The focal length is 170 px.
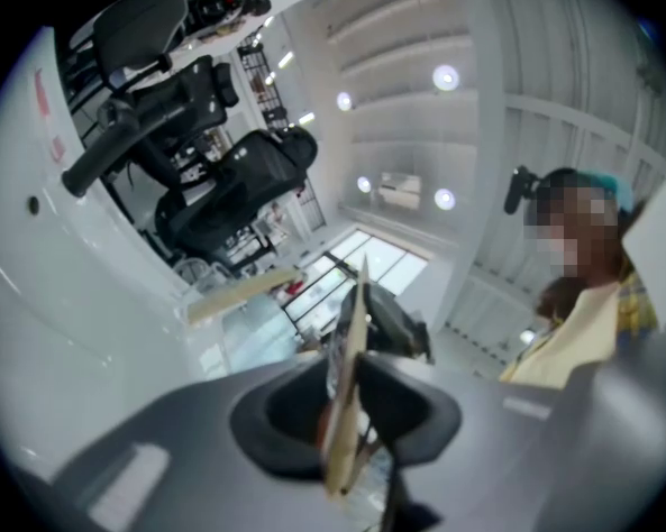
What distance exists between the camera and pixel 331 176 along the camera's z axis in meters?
5.906

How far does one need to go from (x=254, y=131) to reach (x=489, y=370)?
4.618 metres

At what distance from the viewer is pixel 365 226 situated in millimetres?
6167

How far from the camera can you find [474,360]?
2438 mm

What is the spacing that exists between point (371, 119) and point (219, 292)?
20.974ft

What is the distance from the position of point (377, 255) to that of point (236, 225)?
518.2cm

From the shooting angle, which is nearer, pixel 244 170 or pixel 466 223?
pixel 244 170

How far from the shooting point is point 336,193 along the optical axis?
638.4 cm

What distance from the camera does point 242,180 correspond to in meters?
0.698

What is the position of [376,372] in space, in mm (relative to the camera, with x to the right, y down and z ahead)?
(22, 55, 77)

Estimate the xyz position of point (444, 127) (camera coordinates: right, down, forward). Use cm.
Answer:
(270.2, -349.4, 301.1)

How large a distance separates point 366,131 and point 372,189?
79.24 inches

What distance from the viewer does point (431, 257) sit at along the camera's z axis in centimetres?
451.4

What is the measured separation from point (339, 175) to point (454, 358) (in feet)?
21.714

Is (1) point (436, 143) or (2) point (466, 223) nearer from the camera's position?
(2) point (466, 223)

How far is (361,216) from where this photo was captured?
620.8cm

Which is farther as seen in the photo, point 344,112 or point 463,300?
point 344,112

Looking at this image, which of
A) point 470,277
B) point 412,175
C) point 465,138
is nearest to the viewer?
point 470,277

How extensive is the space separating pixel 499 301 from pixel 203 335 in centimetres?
303.2

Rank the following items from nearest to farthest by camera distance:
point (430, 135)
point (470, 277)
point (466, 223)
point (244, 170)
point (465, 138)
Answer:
point (244, 170) → point (466, 223) → point (470, 277) → point (465, 138) → point (430, 135)

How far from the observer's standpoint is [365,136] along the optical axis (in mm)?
4900

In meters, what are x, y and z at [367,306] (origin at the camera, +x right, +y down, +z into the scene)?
(0.030, 0.036, 0.142)

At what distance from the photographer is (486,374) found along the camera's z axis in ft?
7.080
